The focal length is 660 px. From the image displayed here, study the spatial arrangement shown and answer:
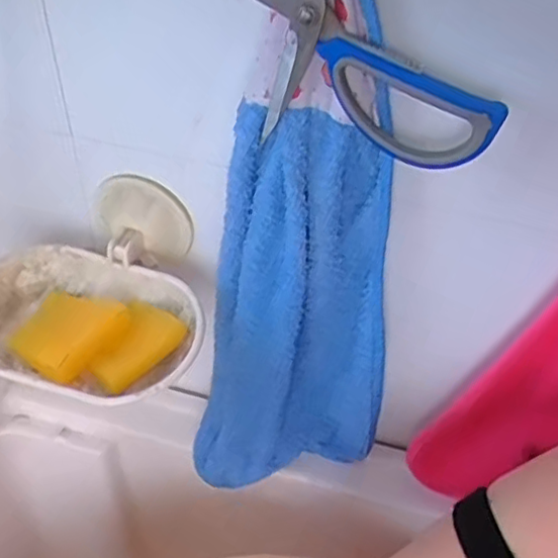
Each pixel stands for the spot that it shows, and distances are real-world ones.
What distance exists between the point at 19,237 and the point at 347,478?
298 millimetres

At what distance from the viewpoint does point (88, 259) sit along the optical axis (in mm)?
415

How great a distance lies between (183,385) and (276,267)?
21.4cm

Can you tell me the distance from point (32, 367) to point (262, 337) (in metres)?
0.131

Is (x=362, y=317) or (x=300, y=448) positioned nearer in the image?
(x=362, y=317)

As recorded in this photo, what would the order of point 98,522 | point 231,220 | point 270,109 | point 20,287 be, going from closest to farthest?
point 270,109
point 231,220
point 20,287
point 98,522

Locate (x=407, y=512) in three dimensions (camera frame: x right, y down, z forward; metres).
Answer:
(0.094, 0.170, 0.485)

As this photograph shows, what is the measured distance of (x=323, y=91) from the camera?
31.8 cm

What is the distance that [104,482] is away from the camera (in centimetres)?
56.5

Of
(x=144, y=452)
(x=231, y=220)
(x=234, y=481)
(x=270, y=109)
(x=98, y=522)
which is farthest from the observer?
(x=98, y=522)

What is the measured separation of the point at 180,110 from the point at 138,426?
0.259 m

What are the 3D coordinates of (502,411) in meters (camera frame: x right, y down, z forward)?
(0.138, 0.082, 0.406)

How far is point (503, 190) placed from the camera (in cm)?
36.1

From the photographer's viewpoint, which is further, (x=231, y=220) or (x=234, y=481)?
(x=234, y=481)

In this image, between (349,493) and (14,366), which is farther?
(349,493)

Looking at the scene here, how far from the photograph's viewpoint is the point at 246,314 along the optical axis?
15.69 inches

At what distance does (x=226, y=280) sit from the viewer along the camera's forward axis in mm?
407

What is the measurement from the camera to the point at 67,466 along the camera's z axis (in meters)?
0.554

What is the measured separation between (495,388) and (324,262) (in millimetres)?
132

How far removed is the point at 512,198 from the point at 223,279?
0.175 metres

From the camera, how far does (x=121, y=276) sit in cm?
41.2

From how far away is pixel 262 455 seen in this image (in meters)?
0.476

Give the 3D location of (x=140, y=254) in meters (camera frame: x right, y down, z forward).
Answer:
(-0.088, -0.016, 0.422)
